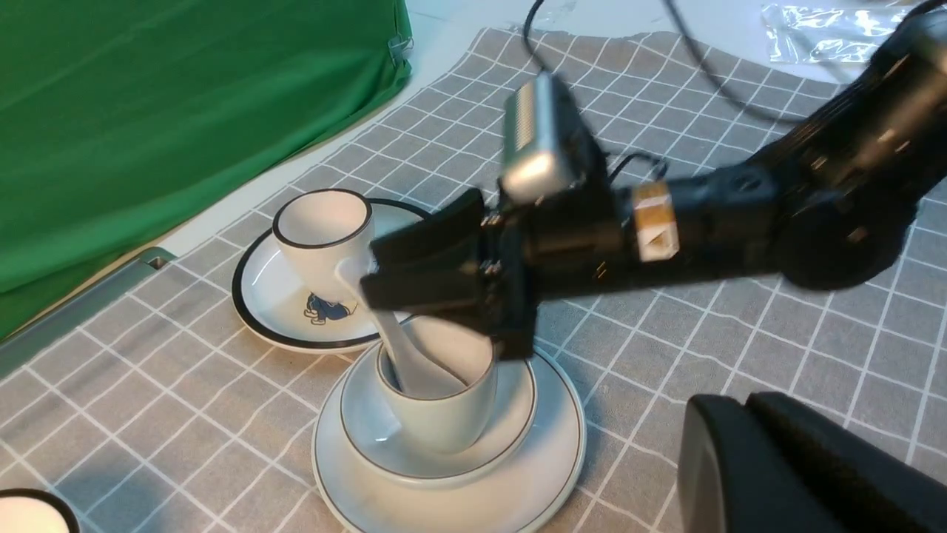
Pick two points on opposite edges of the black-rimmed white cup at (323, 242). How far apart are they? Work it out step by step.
Physical size ≈ 9.0 cm
Edge pixels: (323, 189), (323, 300)
Size in pixels = 300 - 189 = 111 px
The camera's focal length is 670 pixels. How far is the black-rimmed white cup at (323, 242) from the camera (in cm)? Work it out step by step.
Depth = focal length × physical size / size in pixels = 670 × 9.0 / 111 = 54.3 cm
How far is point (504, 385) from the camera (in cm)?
44.2
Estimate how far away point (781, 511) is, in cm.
8.4
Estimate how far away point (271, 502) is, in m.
0.436
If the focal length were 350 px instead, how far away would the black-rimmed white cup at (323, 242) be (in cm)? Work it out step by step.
Depth = focal length × physical size / size in pixels = 350 × 9.0 / 111 = 28.4 cm
